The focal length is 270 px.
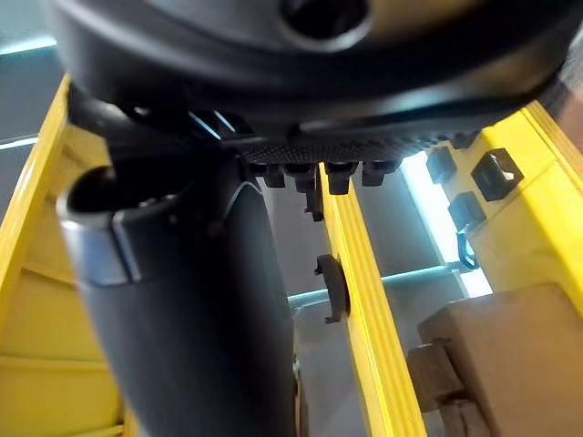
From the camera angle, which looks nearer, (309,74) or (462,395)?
(309,74)

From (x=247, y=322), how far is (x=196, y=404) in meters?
0.02

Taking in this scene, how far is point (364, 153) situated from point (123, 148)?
0.195 feet

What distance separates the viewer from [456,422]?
0.60 m

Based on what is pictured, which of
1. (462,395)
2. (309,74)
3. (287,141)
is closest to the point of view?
(309,74)

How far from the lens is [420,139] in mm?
69

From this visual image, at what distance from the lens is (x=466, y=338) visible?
62.7 cm

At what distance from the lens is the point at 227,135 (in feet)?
0.21

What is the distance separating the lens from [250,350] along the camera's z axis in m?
0.06

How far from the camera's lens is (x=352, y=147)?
0.07 m

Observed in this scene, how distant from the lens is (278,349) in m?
0.07

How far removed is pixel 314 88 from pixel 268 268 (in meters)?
0.04

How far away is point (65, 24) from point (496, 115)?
3.12 inches

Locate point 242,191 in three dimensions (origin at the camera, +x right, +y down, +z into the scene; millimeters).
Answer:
(-13, -8, 68)

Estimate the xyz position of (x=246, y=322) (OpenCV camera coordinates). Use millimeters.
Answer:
(-11, 21, 61)

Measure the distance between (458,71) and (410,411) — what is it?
48.3 cm

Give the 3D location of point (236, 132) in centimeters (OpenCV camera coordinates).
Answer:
(-1.4, -2.1, 6.4)

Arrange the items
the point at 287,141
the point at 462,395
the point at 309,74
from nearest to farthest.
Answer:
the point at 309,74 < the point at 287,141 < the point at 462,395

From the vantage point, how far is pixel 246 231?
65mm

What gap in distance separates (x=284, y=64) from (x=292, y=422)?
85 mm

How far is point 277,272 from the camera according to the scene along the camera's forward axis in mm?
82

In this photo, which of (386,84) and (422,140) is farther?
(422,140)

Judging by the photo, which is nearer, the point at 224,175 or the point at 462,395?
the point at 224,175
